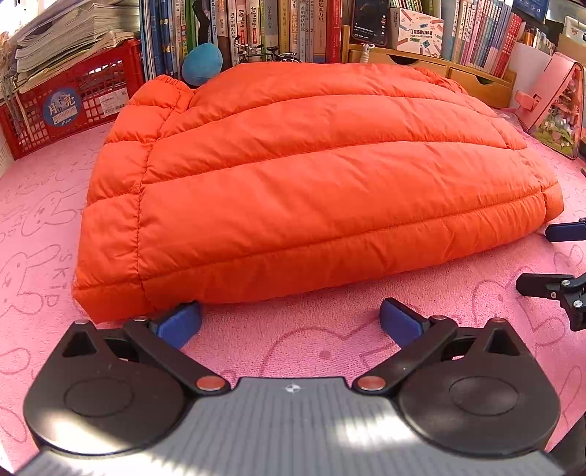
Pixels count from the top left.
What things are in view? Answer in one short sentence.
There is a quilted orange item, a pink cloth, a row of books, a red basket of papers, a round blue object, a wooden drawer unit and black gripper parts.
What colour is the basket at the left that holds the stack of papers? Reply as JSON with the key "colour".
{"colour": "red"}
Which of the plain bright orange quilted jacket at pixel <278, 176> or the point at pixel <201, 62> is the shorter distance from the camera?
plain bright orange quilted jacket
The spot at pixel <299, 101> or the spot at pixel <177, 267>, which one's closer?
spot at pixel <177, 267>
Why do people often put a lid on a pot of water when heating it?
So it boils faster
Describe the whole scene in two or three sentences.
A puffy, quilted orange item lies across a pink patterned cloth, with the dark fingers of a gripper in the foreground. Behind it is a row of books, with a red basket holding a stack of papers on the left and a pink object on the right. Part of another black gripper or similar device comes in from the right edge.
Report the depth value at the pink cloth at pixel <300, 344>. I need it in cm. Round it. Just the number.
15
